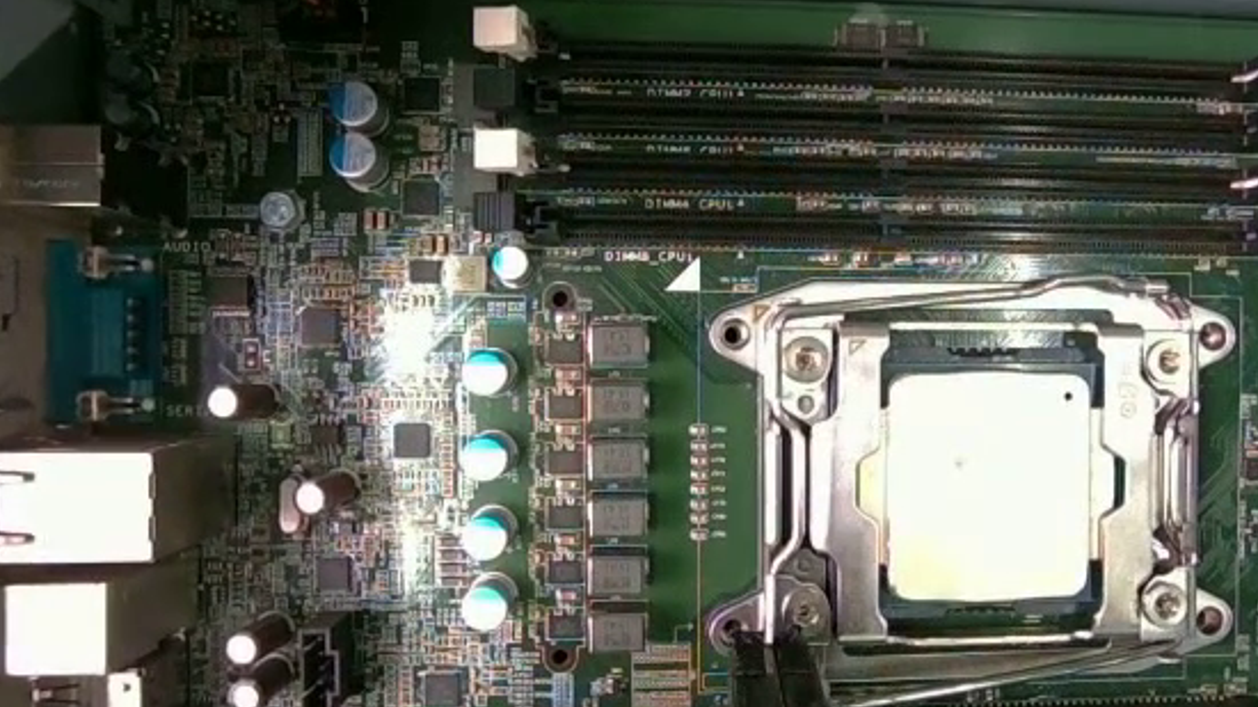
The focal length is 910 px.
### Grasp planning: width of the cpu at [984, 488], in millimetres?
40

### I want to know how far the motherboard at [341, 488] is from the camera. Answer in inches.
6.4

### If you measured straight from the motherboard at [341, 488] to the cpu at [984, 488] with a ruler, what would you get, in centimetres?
11.8

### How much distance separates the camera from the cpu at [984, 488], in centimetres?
16.9

